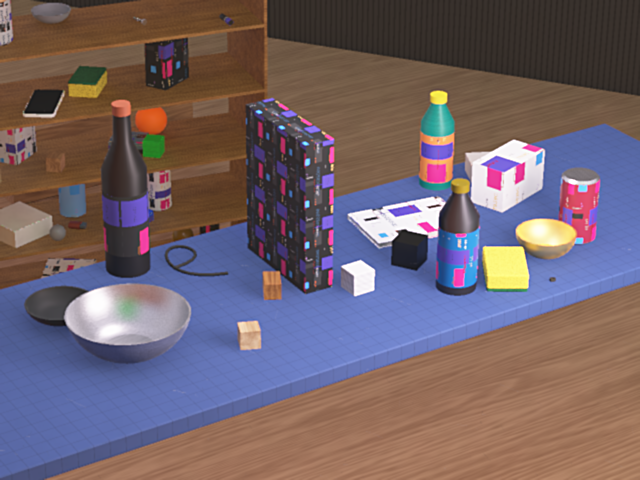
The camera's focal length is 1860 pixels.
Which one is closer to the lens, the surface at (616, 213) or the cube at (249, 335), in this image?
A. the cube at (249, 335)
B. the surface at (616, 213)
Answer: A
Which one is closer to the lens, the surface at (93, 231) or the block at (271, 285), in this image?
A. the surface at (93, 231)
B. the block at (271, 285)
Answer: B
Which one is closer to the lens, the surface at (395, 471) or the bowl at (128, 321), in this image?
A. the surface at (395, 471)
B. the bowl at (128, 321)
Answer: B
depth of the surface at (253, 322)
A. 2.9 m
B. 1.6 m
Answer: A
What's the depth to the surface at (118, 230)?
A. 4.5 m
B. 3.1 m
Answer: B
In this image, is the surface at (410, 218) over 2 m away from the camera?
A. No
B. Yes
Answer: B
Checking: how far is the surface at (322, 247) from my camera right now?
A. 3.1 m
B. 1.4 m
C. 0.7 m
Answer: A
